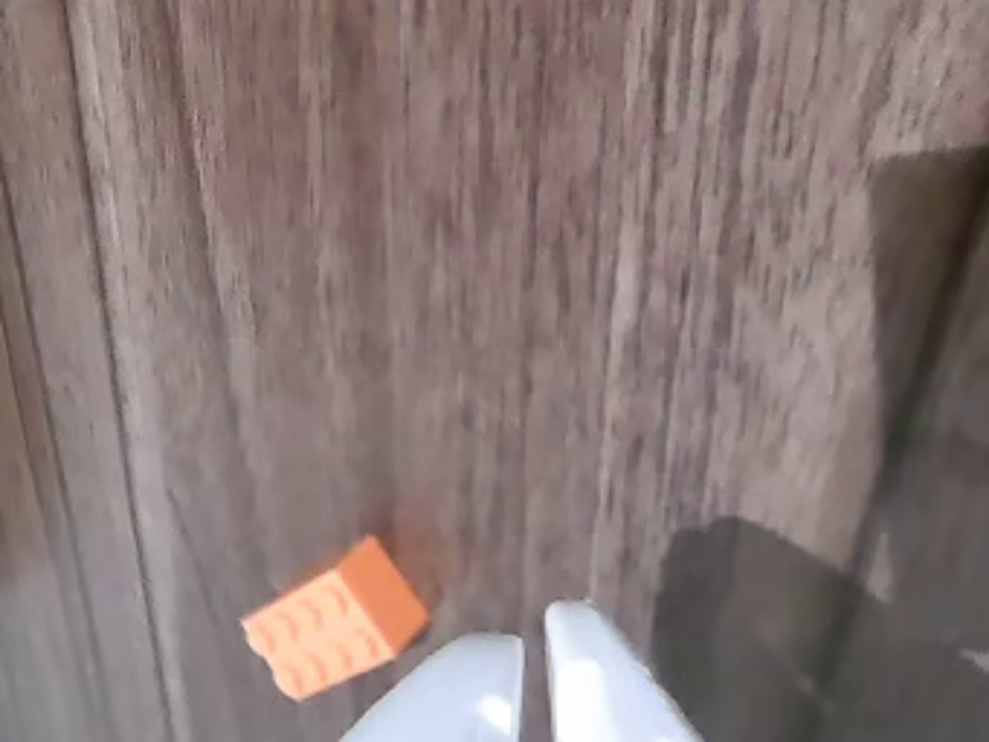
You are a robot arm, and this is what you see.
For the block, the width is 2 centimetres.
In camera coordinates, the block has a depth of 17 centimetres.
